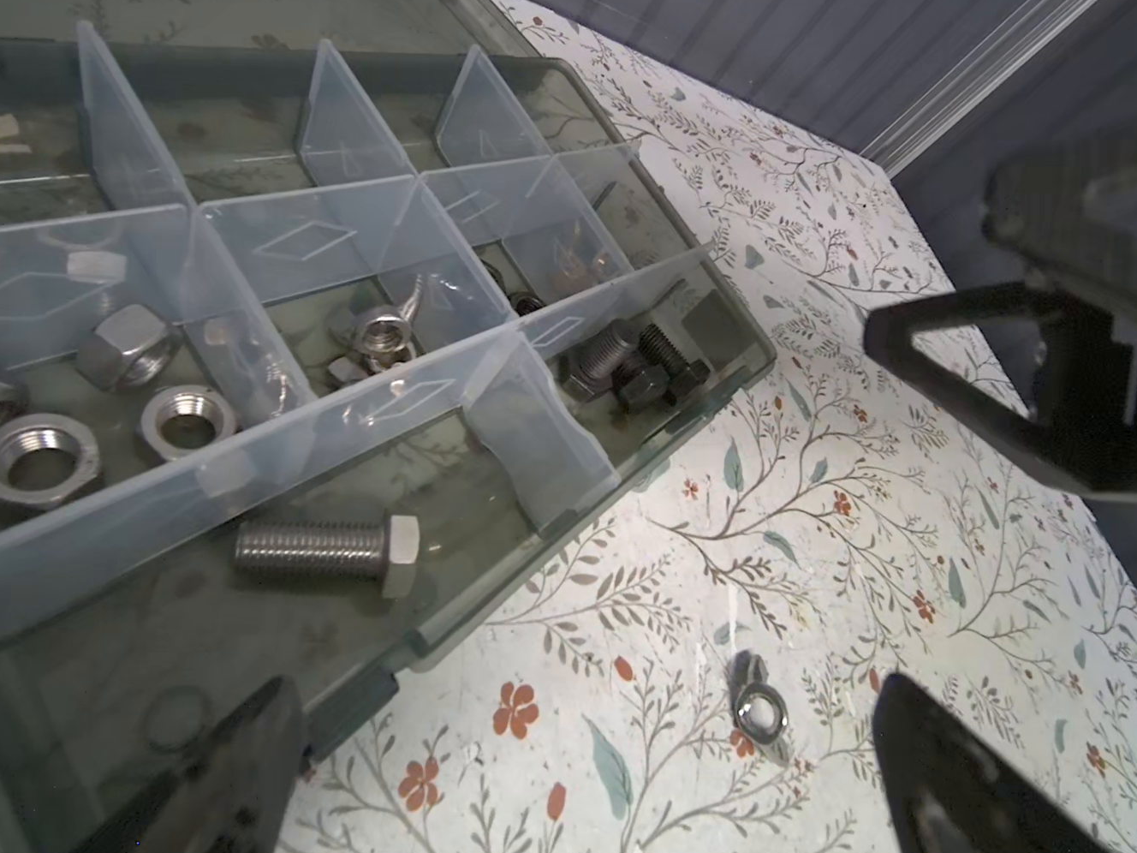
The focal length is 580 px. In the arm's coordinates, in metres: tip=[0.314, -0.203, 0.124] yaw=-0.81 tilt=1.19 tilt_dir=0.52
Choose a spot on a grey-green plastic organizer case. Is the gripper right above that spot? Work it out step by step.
Grey-green plastic organizer case: pixel (104, 638)
Spot straight below the gripper: (395, 769)
Error right in the image ≈ -0.080 m
Error up in the image ≈ 0.023 m
Image right, in the arm's axes = (cos(yaw), sin(yaw)) = (cos(-0.81), sin(-0.81)) = (0.689, -0.724)
Image up, in the arm's axes = (-sin(yaw), cos(yaw)) = (0.724, 0.689)
Move = error right · image right + error up · image up = -0.080 · (0.689, -0.724) + 0.023 · (0.724, 0.689) = (-0.038, 0.074) m
New position = tip + move = (0.314, -0.203) + (-0.038, 0.074) = (0.276, -0.129) m
Distance to move = √((-0.038)² + 0.074²) = 0.083 m
Lined up (within 0.02 m)? 0.083 ≥ 0.02, so no
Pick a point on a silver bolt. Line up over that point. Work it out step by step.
Silver bolt: pixel (275, 548)
Spot straight below the gripper: (395, 769)
Error right in the image ≈ -0.049 m
Error up in the image ≈ 0.045 m
Image right, in the arm's axes = (cos(yaw), sin(yaw)) = (cos(-0.81), sin(-0.81)) = (0.689, -0.724)
Image up, in the arm's axes = (-sin(yaw), cos(yaw)) = (0.724, 0.689)
Move = error right · image right + error up · image up = -0.049 · (0.689, -0.724) + 0.045 · (0.724, 0.689) = (-0.001, 0.066) m
New position = tip + move = (0.314, -0.203) + (-0.001, 0.066) = (0.313, -0.137) m
Distance to move = √((-0.001)² + 0.066²) = 0.066 m
Lined up already (within 0.02 m)? 0.066 ≥ 0.02, so no
